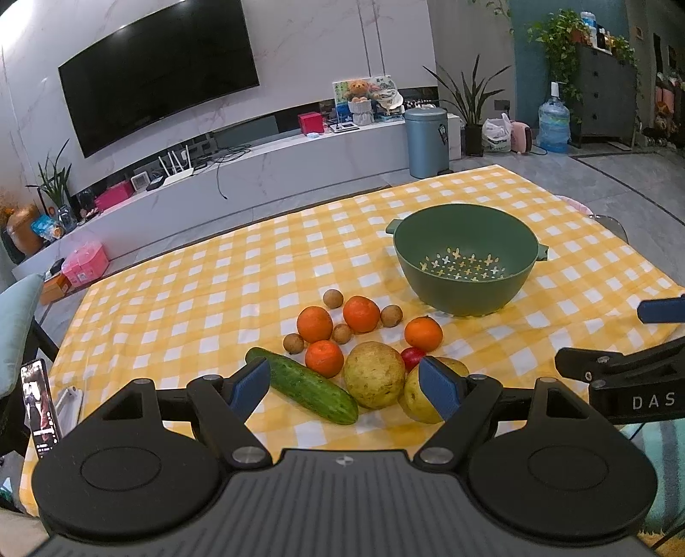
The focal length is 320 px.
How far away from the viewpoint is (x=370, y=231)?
59.3 centimetres

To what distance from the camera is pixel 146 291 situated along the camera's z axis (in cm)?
56.8

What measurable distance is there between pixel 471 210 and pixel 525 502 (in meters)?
0.479

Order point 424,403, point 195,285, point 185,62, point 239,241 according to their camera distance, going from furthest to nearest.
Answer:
point 185,62 → point 239,241 → point 195,285 → point 424,403

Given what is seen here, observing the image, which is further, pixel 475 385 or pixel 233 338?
pixel 233 338

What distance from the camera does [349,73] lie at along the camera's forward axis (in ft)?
5.564

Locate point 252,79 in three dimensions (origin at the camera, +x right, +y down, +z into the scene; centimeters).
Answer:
(-52.3, -118.0, 150.3)

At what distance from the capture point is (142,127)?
1455mm

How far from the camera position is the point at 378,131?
5.664 ft

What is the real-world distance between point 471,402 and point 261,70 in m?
2.031

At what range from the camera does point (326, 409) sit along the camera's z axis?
0.980 feet

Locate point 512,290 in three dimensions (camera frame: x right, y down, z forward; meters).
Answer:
(0.197, 0.005, 0.339)

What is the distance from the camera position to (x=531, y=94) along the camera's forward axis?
2.001m

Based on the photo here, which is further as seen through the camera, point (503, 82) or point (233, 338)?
point (503, 82)

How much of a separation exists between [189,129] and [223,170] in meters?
0.413

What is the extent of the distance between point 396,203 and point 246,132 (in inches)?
62.39

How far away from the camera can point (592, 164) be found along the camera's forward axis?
5.853ft

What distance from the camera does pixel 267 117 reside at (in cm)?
179.6

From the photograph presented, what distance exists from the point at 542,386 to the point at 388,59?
220.5cm

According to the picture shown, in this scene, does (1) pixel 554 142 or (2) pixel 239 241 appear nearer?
(2) pixel 239 241

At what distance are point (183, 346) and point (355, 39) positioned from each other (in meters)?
2.004

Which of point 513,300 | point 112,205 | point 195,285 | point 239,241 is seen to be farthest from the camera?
point 112,205

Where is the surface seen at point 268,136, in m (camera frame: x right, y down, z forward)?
(-0.489, -0.965, 1.873)
